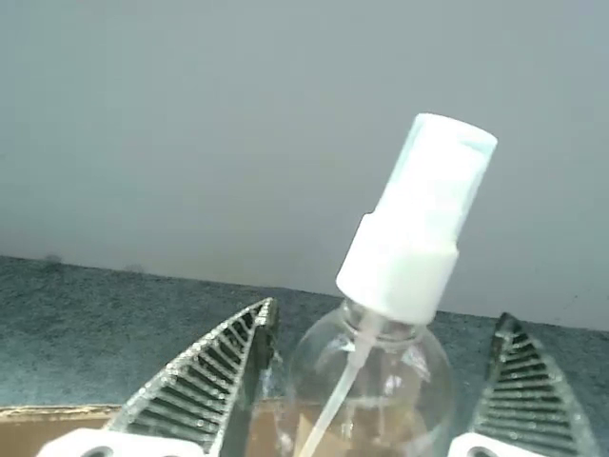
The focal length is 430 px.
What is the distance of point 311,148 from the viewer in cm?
24.5

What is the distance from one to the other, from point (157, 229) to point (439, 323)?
0.19 m

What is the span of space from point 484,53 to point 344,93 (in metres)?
0.07

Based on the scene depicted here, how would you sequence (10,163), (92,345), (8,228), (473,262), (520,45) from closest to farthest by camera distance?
(520,45)
(92,345)
(473,262)
(10,163)
(8,228)

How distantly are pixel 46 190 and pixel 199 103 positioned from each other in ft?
0.42

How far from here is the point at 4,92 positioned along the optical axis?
261 millimetres

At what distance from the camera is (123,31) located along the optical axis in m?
0.23

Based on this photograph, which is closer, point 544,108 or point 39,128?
point 544,108

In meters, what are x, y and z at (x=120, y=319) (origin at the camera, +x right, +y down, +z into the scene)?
(-0.115, 0.053, 0.254)

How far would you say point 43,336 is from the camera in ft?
0.78

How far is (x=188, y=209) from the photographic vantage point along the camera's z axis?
10.82 inches

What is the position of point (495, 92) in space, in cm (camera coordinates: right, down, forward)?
(9.2, -6.9, 21.9)

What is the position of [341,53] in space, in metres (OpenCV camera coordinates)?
(0.014, -0.091, 0.222)

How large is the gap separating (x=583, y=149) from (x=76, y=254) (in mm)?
323

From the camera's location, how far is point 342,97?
23.1 centimetres

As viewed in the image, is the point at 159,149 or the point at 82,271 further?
the point at 82,271

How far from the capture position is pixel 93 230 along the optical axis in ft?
0.96

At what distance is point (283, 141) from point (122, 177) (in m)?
0.11

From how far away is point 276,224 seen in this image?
0.882 ft

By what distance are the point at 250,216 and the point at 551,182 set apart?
17.3 cm

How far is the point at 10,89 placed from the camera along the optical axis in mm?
259

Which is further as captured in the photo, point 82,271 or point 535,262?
point 82,271

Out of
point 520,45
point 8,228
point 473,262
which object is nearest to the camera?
point 520,45
